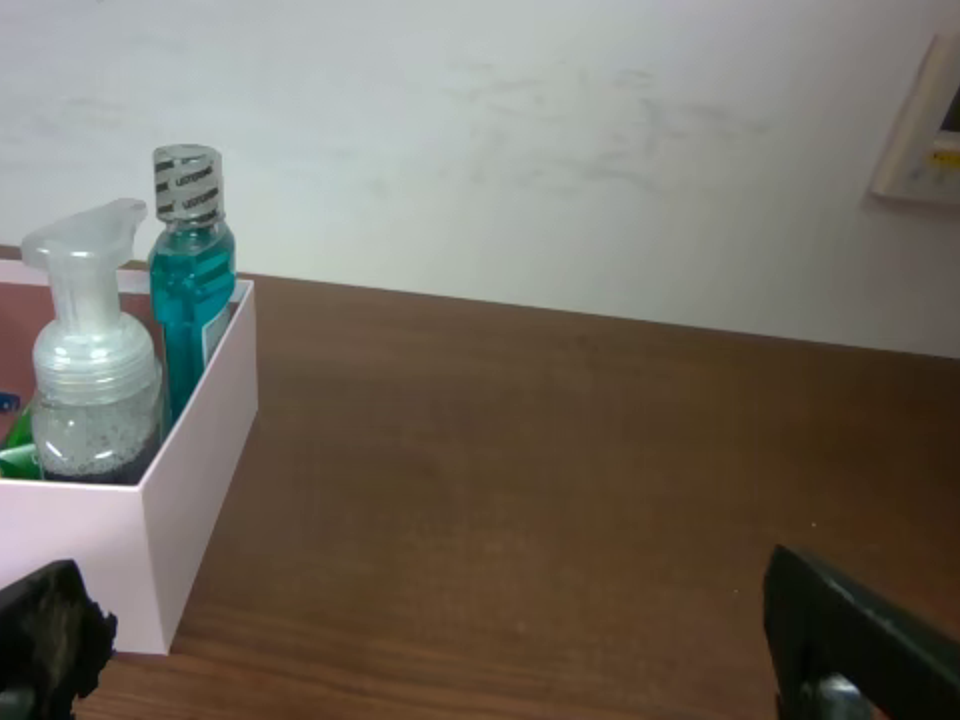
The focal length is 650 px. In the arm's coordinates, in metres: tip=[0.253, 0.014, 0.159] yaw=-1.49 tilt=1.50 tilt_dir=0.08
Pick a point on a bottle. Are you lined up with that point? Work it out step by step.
Bottle: pixel (97, 401)
Spot straight below the gripper: below the picture
Gap right in the picture ≈ -0.106 m
Gap up in the picture ≈ 0.129 m
Picture right, in the arm's axes = (cos(yaw), sin(yaw)) = (cos(-1.49), sin(-1.49)) = (0.081, -0.997)
Picture up, in the arm's axes = (-sin(yaw), cos(yaw)) = (0.997, 0.081)
Move = gap right · picture right + gap up · picture up = -0.106 · (0.081, -0.997) + 0.129 · (0.997, 0.081) = (0.120, 0.116) m
Goal = tip + move = (0.253, 0.014) + (0.120, 0.116) = (0.373, 0.130) m
Distance to move = √(0.120² + 0.116²) = 0.167 m
Lined up (within 0.02 m)? 0.167 ≥ 0.02, so no
